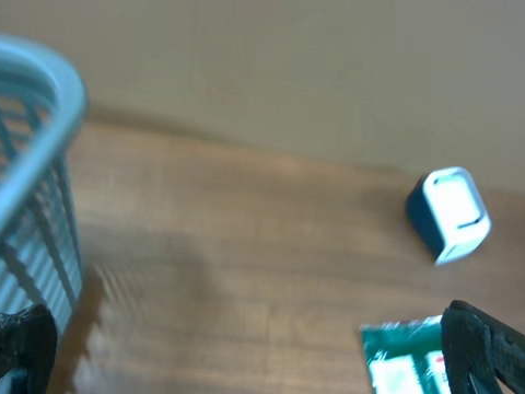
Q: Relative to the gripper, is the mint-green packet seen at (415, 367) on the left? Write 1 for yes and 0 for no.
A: 0
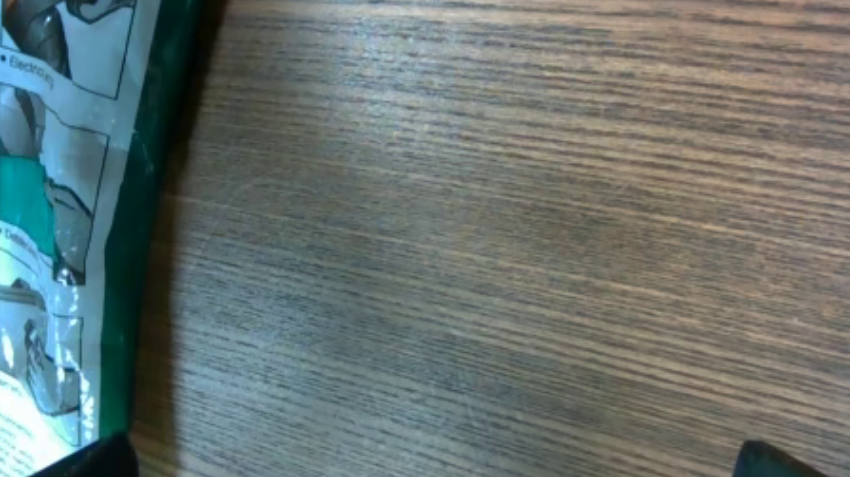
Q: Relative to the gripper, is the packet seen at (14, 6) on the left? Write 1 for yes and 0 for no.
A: 1
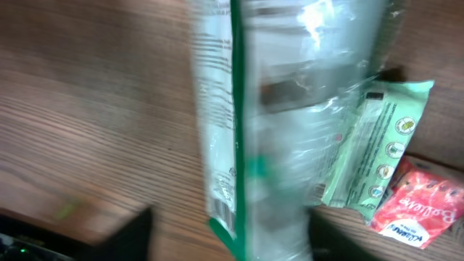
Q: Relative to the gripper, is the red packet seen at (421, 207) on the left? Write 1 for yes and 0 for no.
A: 0
